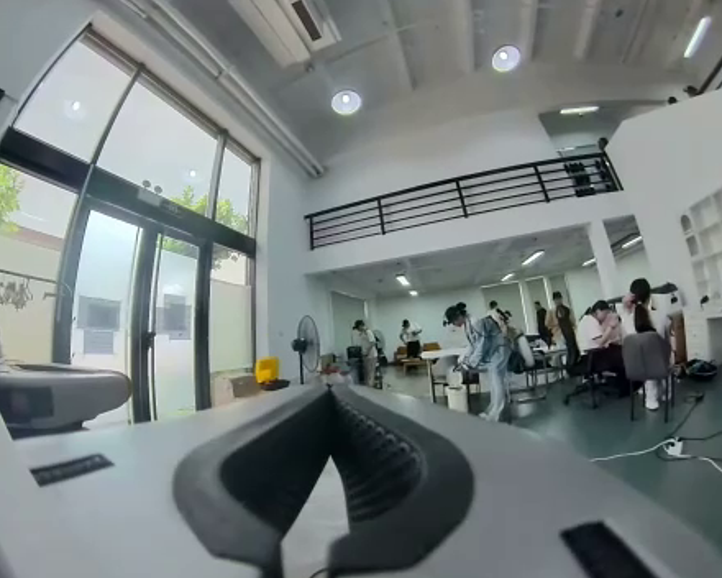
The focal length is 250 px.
- Is distance camera to the surface at <212, 393> smaller than 380 cm?
= Yep
- From where this photo was taken, how far away is the surface at <512, 197>? I need it in cm.
= 384
- Which is the more distant of the surface at <299, 123> and the surface at <227, 253>?
= surface at <299, 123>
